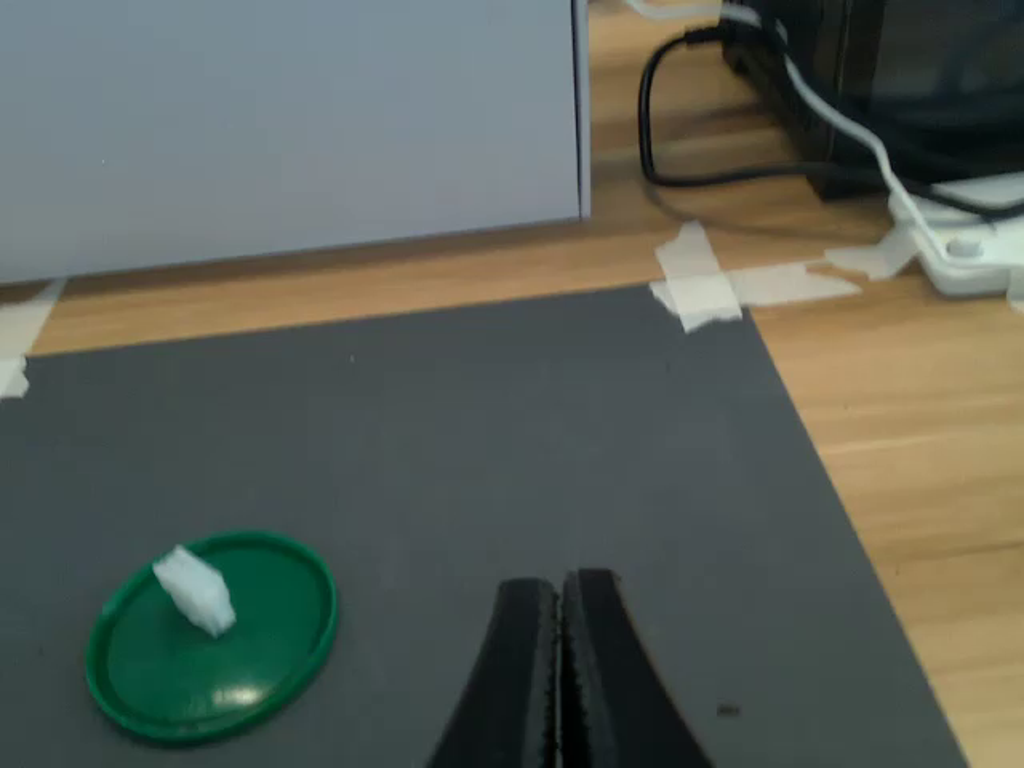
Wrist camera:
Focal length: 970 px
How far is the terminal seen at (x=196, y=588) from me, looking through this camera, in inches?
13.7 inches

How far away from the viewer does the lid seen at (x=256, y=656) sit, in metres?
0.343 metres

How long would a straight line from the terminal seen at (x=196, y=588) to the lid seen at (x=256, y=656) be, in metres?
0.033 metres

